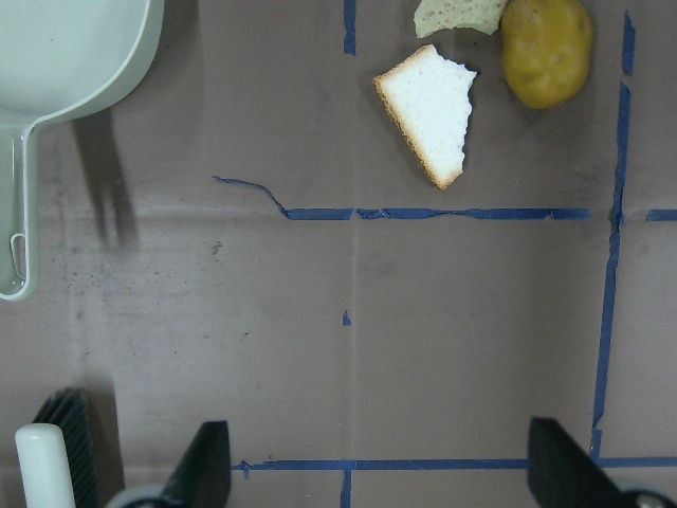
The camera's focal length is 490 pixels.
Nudging the pale green dustpan at [74, 55] so it sits further from the image's vertical centre line means moving it which way, left or right? -> left
Would the pale green dustpan at [74, 55] be on the right or left hand side of a person looking over the camera's shoulder? -> left
